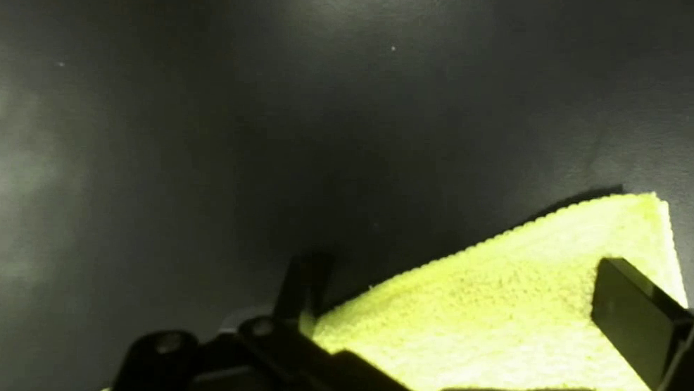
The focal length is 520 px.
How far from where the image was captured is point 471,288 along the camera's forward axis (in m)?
0.159

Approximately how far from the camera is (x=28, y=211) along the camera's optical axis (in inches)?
6.33

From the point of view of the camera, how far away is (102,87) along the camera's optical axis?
0.157 meters

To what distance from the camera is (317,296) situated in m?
0.163

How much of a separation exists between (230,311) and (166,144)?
0.056 metres

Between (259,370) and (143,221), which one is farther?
(143,221)

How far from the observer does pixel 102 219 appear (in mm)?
161

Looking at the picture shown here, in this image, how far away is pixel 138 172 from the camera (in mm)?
160

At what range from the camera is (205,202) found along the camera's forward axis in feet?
0.527

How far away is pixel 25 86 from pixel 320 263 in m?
0.103

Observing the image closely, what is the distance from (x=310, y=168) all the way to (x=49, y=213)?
0.267 ft

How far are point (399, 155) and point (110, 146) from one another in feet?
0.288

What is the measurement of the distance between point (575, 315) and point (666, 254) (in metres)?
0.033

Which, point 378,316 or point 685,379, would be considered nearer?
point 685,379

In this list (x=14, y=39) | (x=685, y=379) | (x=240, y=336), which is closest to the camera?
(x=685, y=379)

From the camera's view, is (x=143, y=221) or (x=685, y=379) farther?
(x=143, y=221)

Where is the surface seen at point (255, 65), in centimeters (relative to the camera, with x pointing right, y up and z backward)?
(-2.7, 3.9, -15.6)

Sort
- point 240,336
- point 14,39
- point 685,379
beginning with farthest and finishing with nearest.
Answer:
point 14,39
point 240,336
point 685,379

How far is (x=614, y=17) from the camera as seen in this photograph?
0.506 feet

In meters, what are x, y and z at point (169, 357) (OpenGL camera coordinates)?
(-0.035, -0.032, -0.102)

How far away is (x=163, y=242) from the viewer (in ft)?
0.531

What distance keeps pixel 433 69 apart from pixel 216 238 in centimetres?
8.5

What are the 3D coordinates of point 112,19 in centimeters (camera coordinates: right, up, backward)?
(-6.9, 5.2, -15.5)
